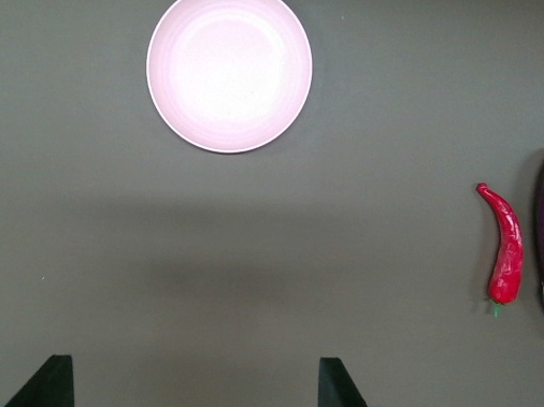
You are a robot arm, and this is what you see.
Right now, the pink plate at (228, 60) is 16.7 inches from the gripper tips.
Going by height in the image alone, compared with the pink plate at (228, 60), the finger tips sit lower.
